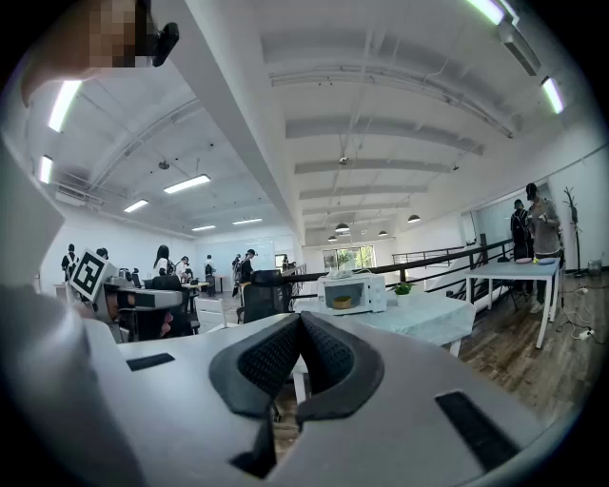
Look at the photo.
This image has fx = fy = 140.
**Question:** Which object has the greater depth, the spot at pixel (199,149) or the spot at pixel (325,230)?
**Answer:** spot at pixel (325,230)

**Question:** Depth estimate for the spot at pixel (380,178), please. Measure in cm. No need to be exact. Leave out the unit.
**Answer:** 454

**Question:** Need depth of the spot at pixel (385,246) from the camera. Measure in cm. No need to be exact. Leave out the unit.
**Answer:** 600

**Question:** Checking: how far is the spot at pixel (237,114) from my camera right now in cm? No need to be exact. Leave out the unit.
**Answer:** 75

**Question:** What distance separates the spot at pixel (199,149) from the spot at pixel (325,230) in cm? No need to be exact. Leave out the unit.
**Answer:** 533

